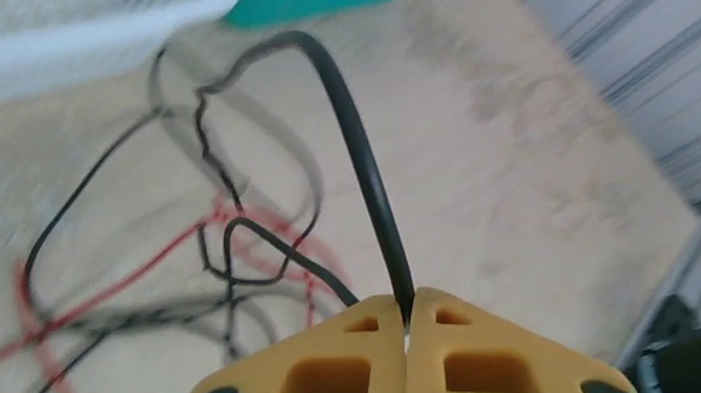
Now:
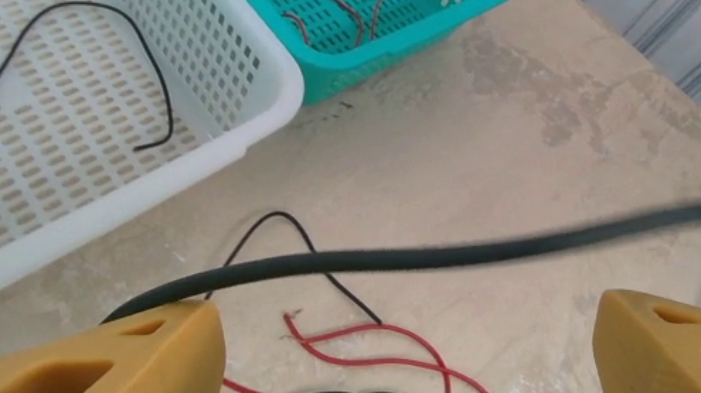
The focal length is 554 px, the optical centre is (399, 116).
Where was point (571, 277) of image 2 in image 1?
[479, 243]
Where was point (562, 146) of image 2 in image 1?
[487, 123]
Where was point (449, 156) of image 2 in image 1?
[377, 109]
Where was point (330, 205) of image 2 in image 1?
[248, 130]
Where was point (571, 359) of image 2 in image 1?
hidden
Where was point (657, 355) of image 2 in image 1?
on the gripper
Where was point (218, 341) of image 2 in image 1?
on the gripper
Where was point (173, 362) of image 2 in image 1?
on the gripper
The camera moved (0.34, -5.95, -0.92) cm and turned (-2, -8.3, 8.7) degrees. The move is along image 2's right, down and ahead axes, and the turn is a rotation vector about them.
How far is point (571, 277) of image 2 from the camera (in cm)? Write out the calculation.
In image 1: (479, 243)
Lens distortion: small
With the camera's turn undone = (479, 243) rotated by (2, 8.3, -8.7) degrees = (580, 207)
Shift in y = 207 - 277 = -70 px
Pixels from centre = 207 - 116 = 91 px
Depth = (focal length * move down - pixels from centre * move ahead) / shift = (554 * (-5.95) - 91 * (-0.92)) / (-70) = (-3296.3 - (-83.72)) / (-70) = -3212.58 / (-70) = 45.9 cm
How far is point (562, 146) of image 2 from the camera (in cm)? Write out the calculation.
In image 1: (487, 123)
Lens distortion: small
With the camera's turn undone = (487, 123) rotated by (2, 8.3, -8.7) degrees = (570, 84)
Shift in y = 84 - 146 = -62 px
Pixels from centre = 84 - 116 = -32 px
Depth = (focal length * move down - pixels from centre * move ahead) / shift = (554 * (-5.95) - (-32) * (-0.92)) / (-62) = (-3296.3 - 29.44) / (-62) = -3325.74 / (-62) = 53.6 cm
